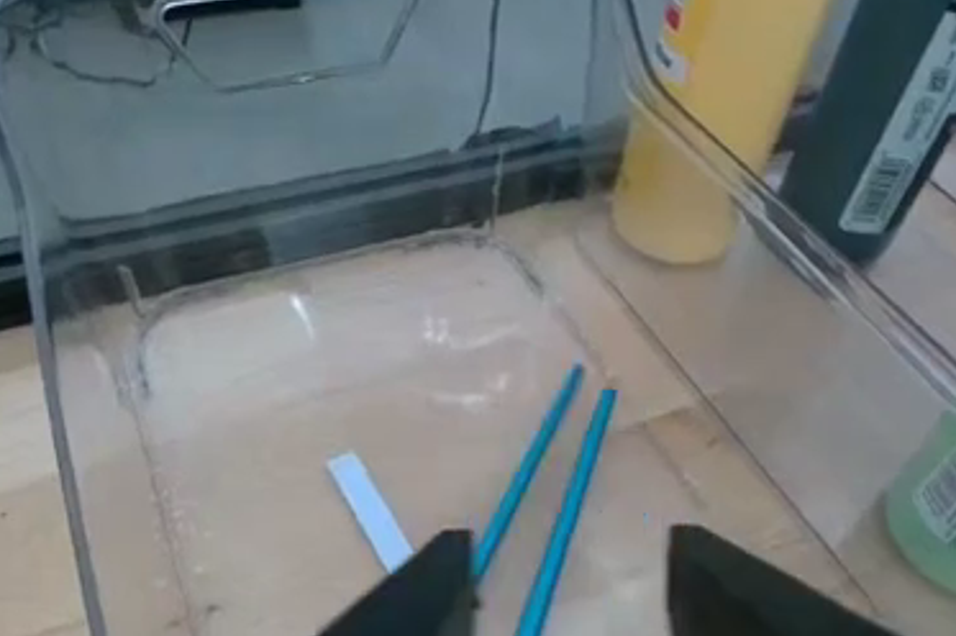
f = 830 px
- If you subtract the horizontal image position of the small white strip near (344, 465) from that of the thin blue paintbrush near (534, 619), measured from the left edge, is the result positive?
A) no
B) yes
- B
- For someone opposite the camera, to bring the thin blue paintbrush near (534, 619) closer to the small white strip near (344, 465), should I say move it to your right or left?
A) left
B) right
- B
